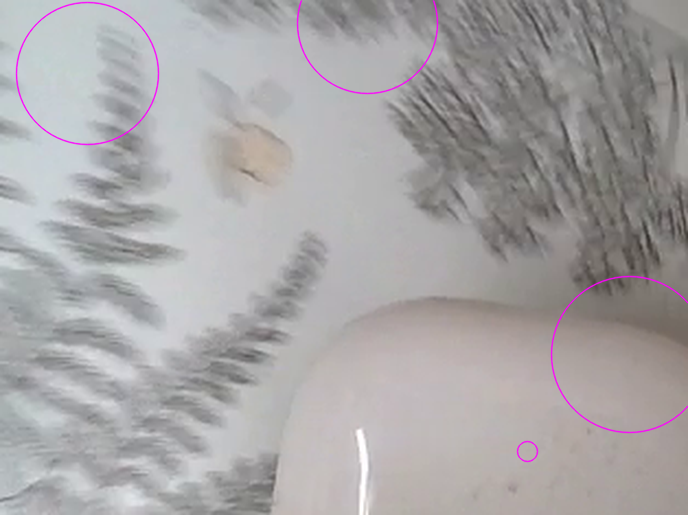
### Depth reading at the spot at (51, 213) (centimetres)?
13.5 cm

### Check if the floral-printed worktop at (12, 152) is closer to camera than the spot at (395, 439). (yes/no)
No

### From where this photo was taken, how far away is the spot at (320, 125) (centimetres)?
13.3 cm

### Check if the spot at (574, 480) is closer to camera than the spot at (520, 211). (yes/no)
Yes

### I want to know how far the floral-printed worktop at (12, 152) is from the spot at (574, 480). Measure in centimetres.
10.3 cm

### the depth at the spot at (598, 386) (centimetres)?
7.1 cm

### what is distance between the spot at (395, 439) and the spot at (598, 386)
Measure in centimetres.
1.8 cm

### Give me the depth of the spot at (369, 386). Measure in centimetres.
7.4 cm

